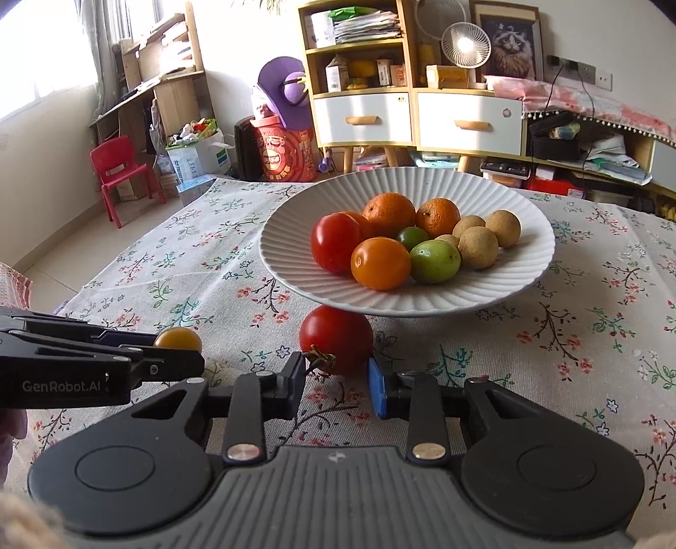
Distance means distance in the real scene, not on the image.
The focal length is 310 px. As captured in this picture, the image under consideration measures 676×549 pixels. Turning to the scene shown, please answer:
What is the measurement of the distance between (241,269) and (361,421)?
6.55 inches

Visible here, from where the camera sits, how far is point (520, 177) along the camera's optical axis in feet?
2.907

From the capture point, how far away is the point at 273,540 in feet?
0.113

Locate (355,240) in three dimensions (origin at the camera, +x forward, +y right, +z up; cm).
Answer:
(18.6, 1.2, 2.8)

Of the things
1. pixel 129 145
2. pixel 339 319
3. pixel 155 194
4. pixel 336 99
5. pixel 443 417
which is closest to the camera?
pixel 443 417

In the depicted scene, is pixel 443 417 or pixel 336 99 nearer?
pixel 443 417

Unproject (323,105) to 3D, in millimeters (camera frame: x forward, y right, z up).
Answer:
(1036, -44, 679)

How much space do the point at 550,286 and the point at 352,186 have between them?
0.195m

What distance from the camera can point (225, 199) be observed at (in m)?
0.417

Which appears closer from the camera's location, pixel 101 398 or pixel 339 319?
pixel 101 398

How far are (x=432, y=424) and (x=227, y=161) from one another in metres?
1.678

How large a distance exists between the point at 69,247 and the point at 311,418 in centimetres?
209.3

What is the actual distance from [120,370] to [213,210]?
13.32 inches

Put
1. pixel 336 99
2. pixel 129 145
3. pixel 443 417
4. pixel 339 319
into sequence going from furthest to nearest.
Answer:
pixel 129 145, pixel 336 99, pixel 339 319, pixel 443 417

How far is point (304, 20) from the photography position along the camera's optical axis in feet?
2.765

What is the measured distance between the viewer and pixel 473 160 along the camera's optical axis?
1001 mm

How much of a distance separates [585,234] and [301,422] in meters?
0.299

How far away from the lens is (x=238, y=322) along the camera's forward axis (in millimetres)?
214

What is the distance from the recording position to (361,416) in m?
0.146

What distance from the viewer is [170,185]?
157.1 cm

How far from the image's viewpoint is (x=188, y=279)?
26.5 cm

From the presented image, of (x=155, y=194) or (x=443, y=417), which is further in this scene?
(x=155, y=194)

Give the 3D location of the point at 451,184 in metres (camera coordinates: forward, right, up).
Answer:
(0.269, 0.108, 0.096)
